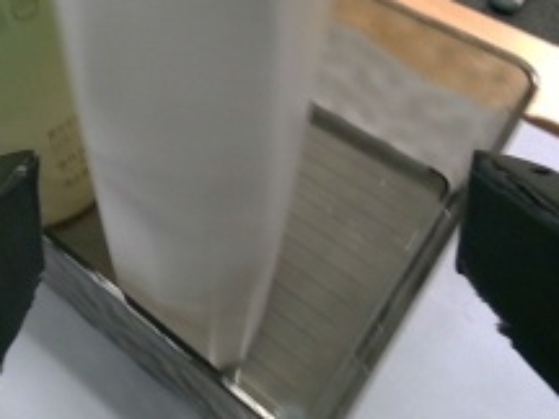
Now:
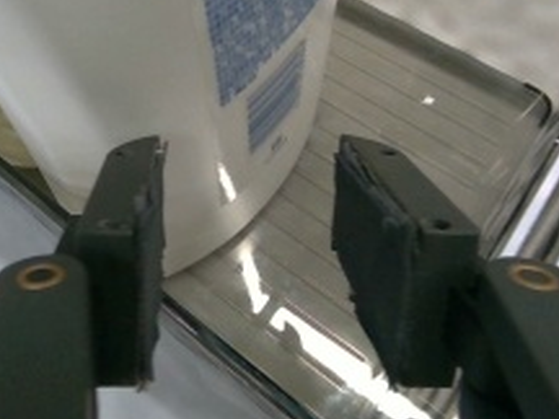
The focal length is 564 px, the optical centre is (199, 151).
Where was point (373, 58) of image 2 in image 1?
[311, 142]
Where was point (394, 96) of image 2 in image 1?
[326, 174]
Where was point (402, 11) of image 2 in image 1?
[333, 106]
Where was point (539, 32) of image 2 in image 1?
[435, 127]
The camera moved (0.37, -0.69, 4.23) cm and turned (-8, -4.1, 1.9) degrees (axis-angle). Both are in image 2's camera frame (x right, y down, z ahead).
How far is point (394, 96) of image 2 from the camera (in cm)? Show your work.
In image 1: (326, 174)
Lens distortion: small
Without the rotation = (326, 174) rotated by (8, 4.1, -1.9) degrees = (369, 90)
Disparity in x = 369 - 394 = -25 px
Pixels from centre = 369 - 199 = 170 px
Depth = (focal length * move right - pixels from centre * move ahead) / disparity = (564 * 0.37 - 170 * 4.23) / (-25) = (208.68 - 719.1) / (-25) = -510.42 / (-25) = 20.4 cm
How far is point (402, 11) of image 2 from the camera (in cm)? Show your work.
In image 1: (333, 106)
Lens distortion: small
Without the rotation = (333, 106) rotated by (8, 4.1, -1.9) degrees = (377, 18)
Disparity in x = 377 - 402 = -25 px
Pixels from centre = 377 - 199 = 178 px
Depth = (focal length * move right - pixels from centre * move ahead) / disparity = (564 * 0.37 - 178 * 4.23) / (-25) = (208.68 - 752.94) / (-25) = -544.26 / (-25) = 21.8 cm
